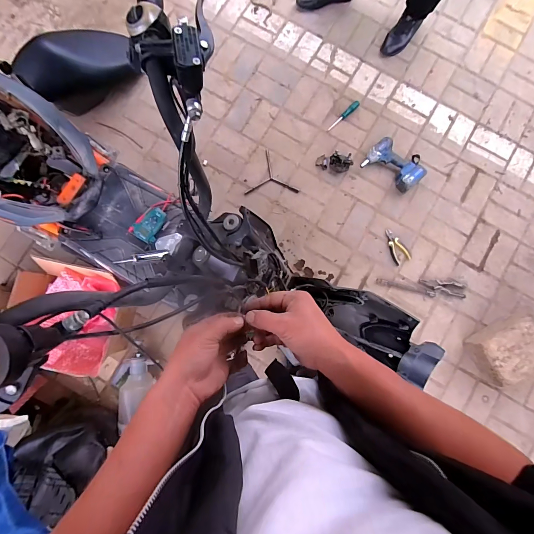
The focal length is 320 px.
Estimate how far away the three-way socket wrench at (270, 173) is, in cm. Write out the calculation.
Edges: (244, 192), (299, 192)
Physical size parallel to the image plane ~ 25.4 cm
Size in pixels = 299 - 244 = 55 px
Distance from the camera = focal length * physical size / size in pixels = 320 * 25.4 / 55 = 147.8 cm
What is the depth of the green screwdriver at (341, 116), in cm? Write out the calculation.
Edges: (328, 131), (359, 101)
Physical size parallel to the image plane ~ 19.8 cm
Size in pixels = sqrt((359 - 328)**2 + (131 - 101)**2) = 43 px
Distance from the camera = focal length * physical size / size in pixels = 320 * 19.8 / 43 = 147.3 cm
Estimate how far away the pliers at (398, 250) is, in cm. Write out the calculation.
Edges: (385, 230), (406, 261)
Physical size parallel to the image plane ~ 16.6 cm
Size in pixels = sqrt((406 - 385)**2 + (261 - 230)**2) = 37 px
Distance from the camera = focal length * physical size / size in pixels = 320 * 16.6 / 37 = 143.6 cm
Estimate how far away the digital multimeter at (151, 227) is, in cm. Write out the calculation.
Edges: (158, 207), (140, 240)
Physical size parallel to the image plane ~ 12.4 cm
Size in pixels = sqrt((158 - 140)**2 + (240 - 207)**2) = 38 px
Distance from the camera = focal length * physical size / size in pixels = 320 * 12.4 / 38 = 104.4 cm
